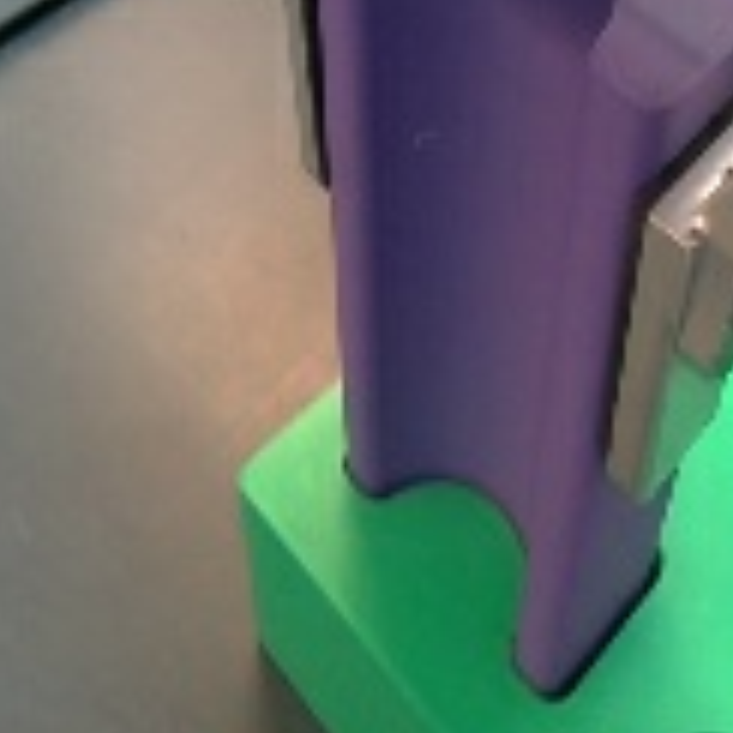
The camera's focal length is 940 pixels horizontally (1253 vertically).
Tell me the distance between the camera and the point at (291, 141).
34.1cm.

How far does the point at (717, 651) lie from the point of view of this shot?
17.9cm.

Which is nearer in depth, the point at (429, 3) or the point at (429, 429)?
The point at (429, 3).

